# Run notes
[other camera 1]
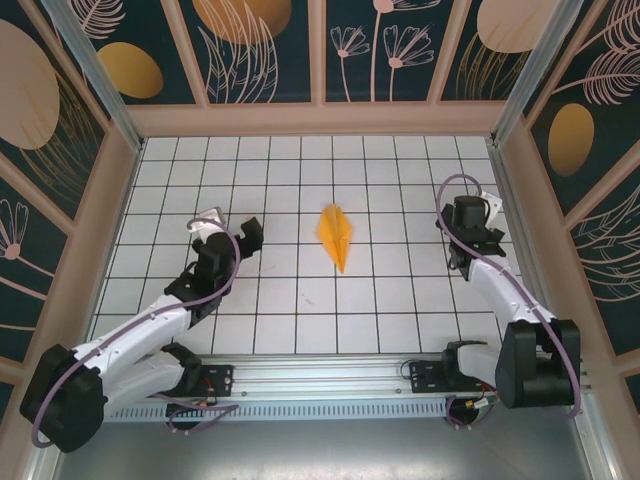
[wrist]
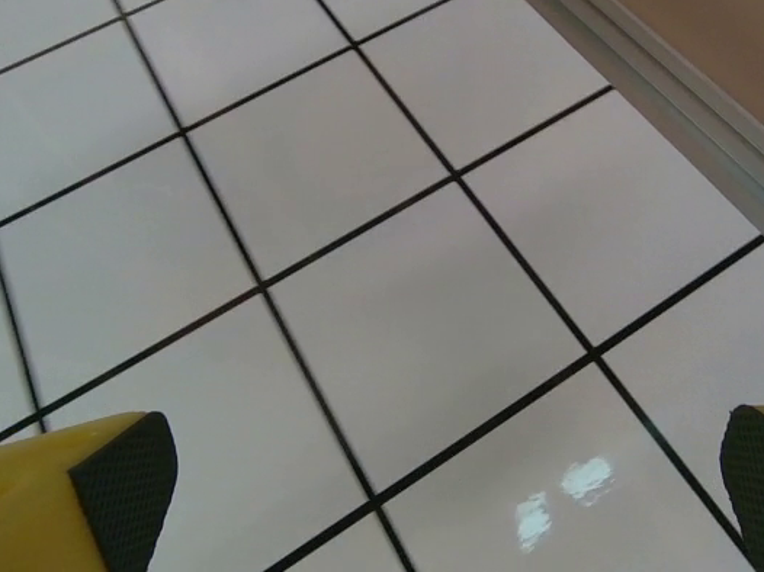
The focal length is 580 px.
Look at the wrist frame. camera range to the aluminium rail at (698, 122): 272 mm
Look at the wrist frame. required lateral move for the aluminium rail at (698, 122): right
